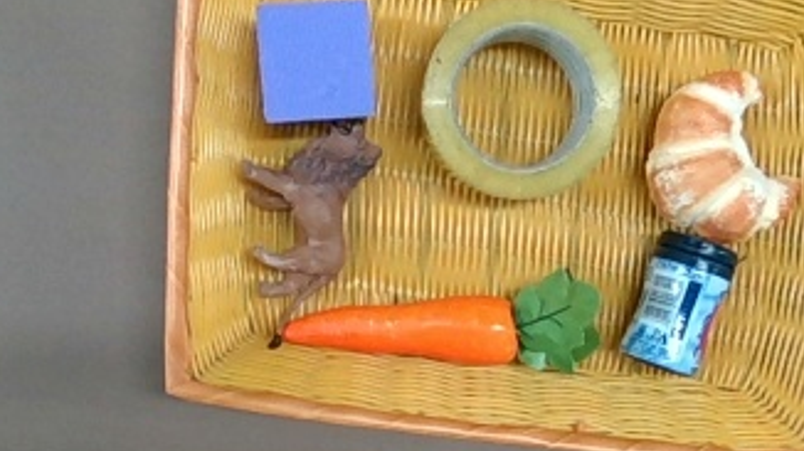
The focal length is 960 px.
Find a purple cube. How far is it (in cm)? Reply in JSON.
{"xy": [314, 43], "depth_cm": 50.4}
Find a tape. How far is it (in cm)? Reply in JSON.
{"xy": [551, 25], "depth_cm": 52.2}
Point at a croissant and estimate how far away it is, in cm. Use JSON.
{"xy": [713, 195], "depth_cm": 54.4}
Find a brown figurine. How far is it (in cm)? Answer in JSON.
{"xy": [314, 186], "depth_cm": 55.0}
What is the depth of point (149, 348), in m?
0.584
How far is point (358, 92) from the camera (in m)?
0.510
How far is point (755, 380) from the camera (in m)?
0.601
